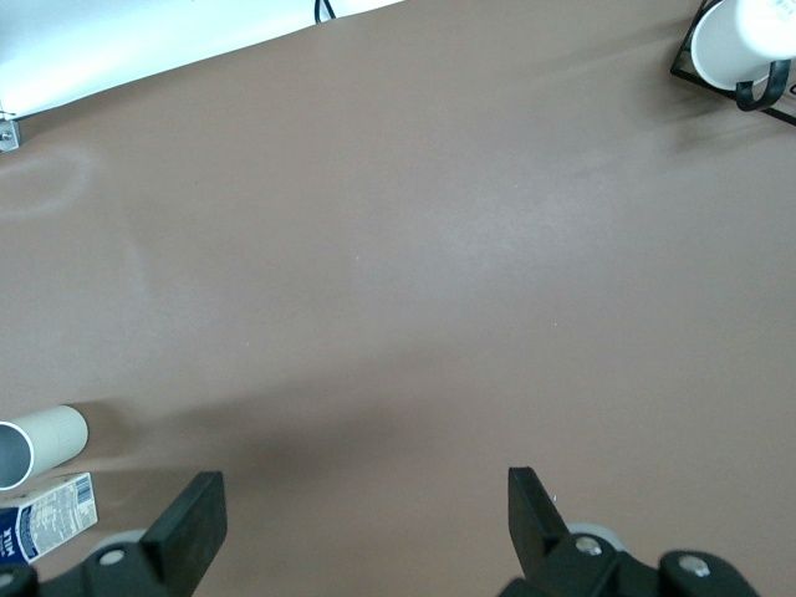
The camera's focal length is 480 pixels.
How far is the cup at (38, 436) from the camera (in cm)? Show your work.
Real size: about 7.2 cm
Edges: (32, 414), (47, 469)
Apparent size = sqrt((47 - 32)^2 + (469 - 414)^2) = 57 px
Distance from the camera = focal length * real size / apparent size = 480 * 7.2 / 57 = 60.6 cm
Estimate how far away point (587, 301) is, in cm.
60.0
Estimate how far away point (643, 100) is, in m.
0.584
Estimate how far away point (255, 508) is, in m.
0.650
